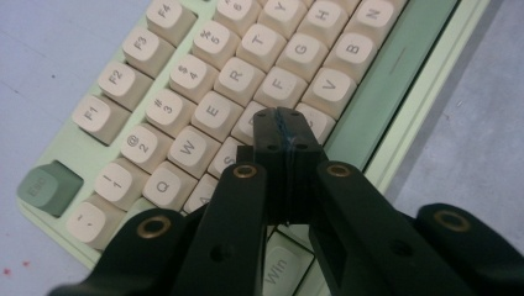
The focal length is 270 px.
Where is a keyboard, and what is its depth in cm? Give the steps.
Location: (260, 74)
Edges: (43, 154), (463, 45)
Size in the image = √((463 - 43)² + (154 - 45)²) = 434 px
True size ≈ 19.6 cm
Distance from the camera = focal length × true size / size in the image = 270 × 19.6 / 434 = 12.2 cm
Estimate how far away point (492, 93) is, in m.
0.125
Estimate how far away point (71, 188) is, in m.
0.117
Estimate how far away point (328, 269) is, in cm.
7.4
